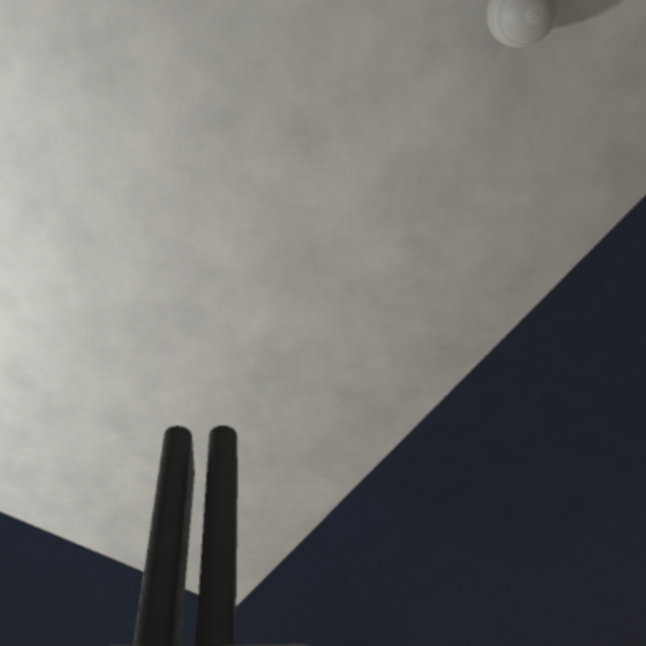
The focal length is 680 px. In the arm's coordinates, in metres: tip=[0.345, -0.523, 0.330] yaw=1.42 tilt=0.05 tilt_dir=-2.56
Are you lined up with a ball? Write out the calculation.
Ball: pixel (522, 20)
Going straight down, the gripper lands at: (253, 69)
Offset right in the image ~ 0.162 m
Offset up in the image ~ 0.036 m
Image right, in the arm's axes = (cos(yaw), sin(yaw)) = (cos(1.42), sin(1.42)) = (0.150, 0.989)
Image up, in the arm's axes = (-sin(yaw), cos(yaw)) = (-0.989, 0.150)
Move = offset right * image right + offset up * image up = 0.162 * (0.150, 0.989) + 0.036 * (-0.989, 0.150) = (-0.011, 0.166) m
Target = tip + move = (0.345, -0.523) + (-0.011, 0.166) = (0.334, -0.357) m
Length of the move = sqrt((-0.011)**2 + 0.166**2) = 0.166 m
Lined up (within 0.02 m)? 0.166 >= 0.02, so no
